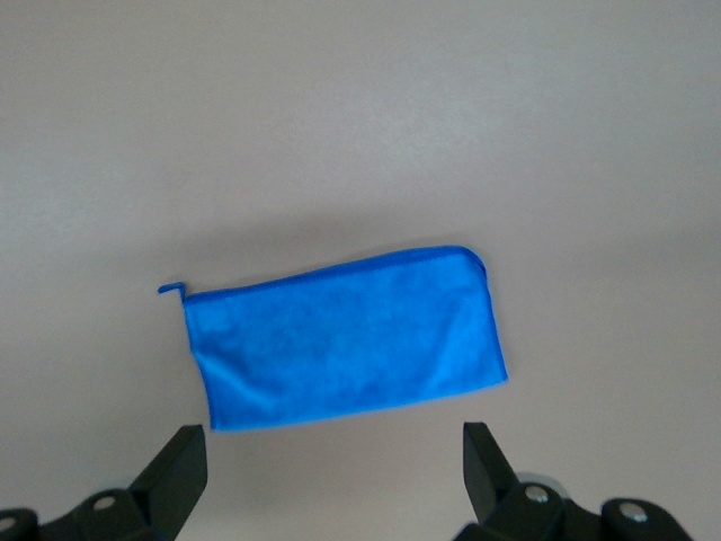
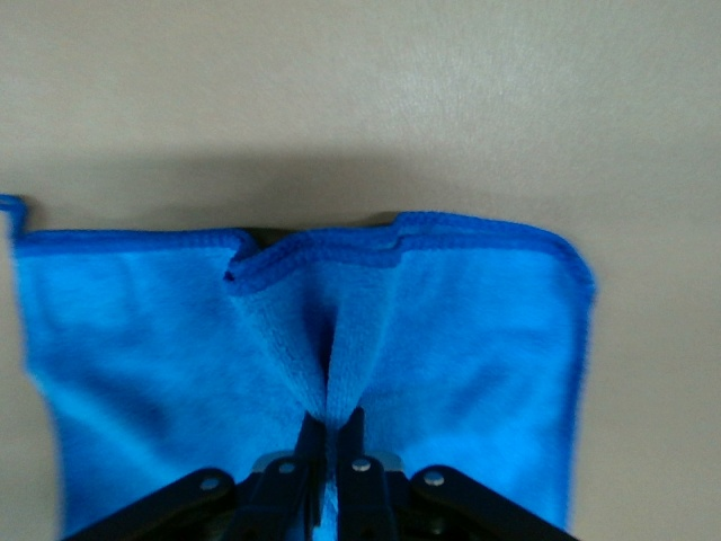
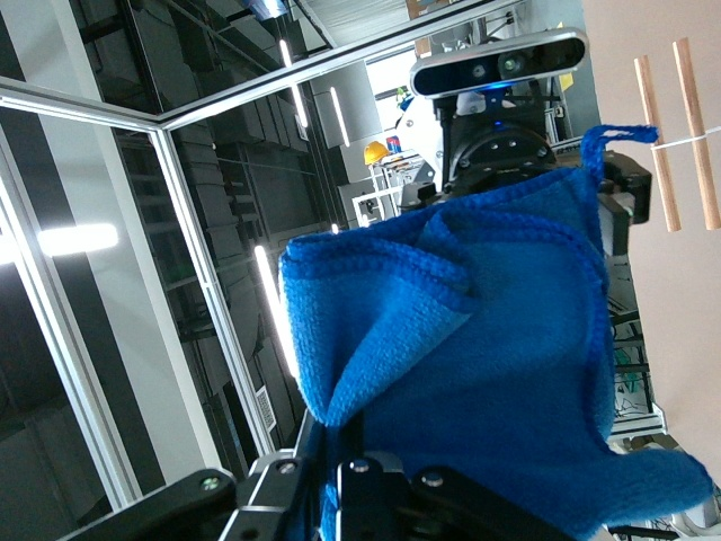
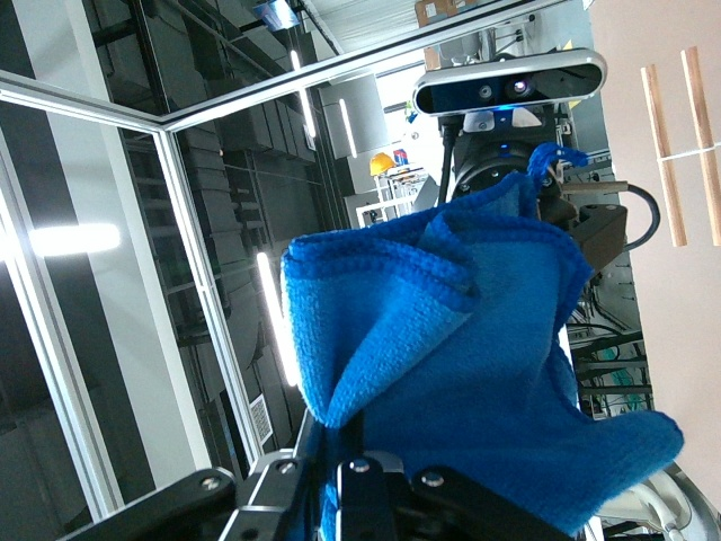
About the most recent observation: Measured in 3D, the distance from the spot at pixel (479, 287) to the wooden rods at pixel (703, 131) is 56.2 cm.
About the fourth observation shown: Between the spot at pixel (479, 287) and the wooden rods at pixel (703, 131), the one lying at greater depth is the wooden rods at pixel (703, 131).
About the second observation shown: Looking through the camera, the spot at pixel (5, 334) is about 16.9 cm away.
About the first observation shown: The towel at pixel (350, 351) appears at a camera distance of 42.1 cm.
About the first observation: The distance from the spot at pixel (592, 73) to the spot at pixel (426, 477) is 41.3 cm.
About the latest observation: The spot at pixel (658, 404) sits 107.1 cm from the camera.
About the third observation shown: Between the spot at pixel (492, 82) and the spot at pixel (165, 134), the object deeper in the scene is the spot at pixel (165, 134).
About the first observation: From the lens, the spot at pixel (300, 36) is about 36.8 cm away.
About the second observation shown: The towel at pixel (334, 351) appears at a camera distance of 14.3 cm.
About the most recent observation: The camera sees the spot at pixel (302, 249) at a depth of 13.1 cm.
